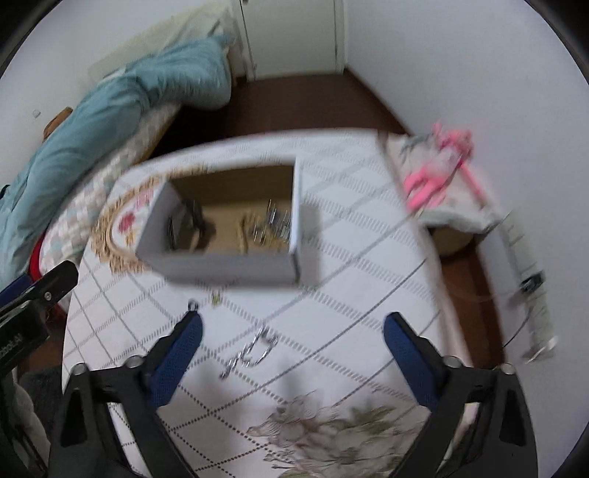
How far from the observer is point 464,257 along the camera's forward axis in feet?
2.204

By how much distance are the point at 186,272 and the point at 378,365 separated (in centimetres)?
22.7

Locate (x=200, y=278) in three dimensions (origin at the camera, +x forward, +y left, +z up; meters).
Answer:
(0.248, 0.108, -0.034)

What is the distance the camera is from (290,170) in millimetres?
253

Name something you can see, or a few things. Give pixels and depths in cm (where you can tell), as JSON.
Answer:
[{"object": "white cardboard box", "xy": [228, 267], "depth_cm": 21.4}, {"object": "silver chain", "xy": [252, 353]}]

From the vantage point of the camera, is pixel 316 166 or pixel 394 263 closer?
pixel 394 263

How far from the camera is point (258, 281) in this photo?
0.246 metres

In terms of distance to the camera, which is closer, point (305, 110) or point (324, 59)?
point (305, 110)

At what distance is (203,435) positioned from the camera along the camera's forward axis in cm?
16.6

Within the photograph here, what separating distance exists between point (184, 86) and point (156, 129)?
229 mm

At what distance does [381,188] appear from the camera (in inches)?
11.85

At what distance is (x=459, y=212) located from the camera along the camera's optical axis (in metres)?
0.528

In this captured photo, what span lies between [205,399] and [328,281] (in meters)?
0.188

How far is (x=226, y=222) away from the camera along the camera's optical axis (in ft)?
0.960

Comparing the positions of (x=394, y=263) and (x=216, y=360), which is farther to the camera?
(x=394, y=263)

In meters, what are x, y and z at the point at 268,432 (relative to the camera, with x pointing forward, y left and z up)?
(0.168, 0.024, -0.180)

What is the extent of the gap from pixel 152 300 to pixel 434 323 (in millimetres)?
340

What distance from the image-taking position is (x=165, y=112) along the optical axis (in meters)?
0.632
